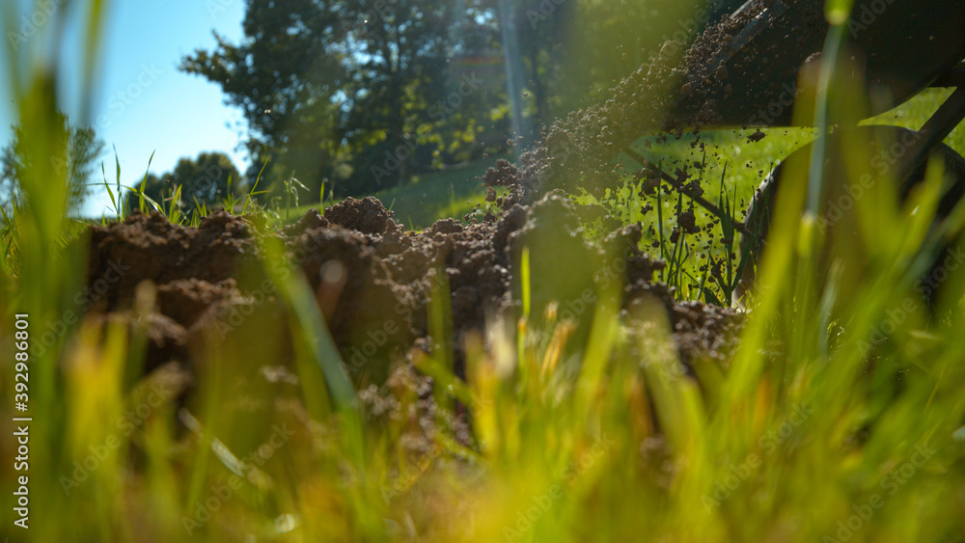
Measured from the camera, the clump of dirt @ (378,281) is 95.8cm away.
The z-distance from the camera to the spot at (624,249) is 103.9cm.
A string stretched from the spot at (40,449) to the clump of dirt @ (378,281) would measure 45.9cm.
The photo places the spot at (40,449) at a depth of 59.9cm.
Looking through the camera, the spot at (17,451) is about 63.4cm away.
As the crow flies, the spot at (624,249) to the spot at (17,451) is 79.7cm.
